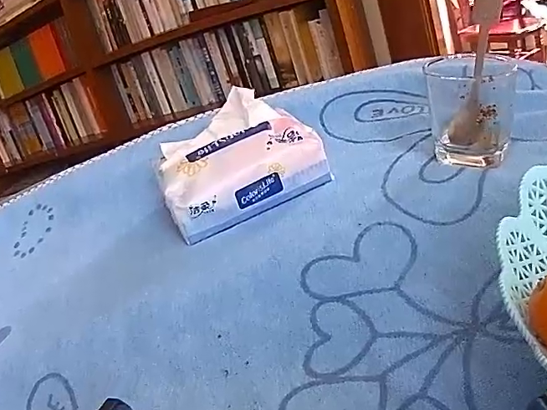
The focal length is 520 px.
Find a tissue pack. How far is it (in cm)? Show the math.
Location: (253, 157)
Edges: (162, 190), (303, 124)
Size in the image = √((303 − 162)² + (190 − 124)²) = 156 px
Real size ≈ 12.0 cm
Distance from the camera = focal length × real size ÷ size in the image = 520 × 12.0 ÷ 156 = 40.0 cm
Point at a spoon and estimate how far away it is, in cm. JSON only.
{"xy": [462, 130], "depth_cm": 37.1}
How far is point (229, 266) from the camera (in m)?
0.341
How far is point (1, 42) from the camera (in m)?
1.510
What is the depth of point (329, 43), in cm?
122.7
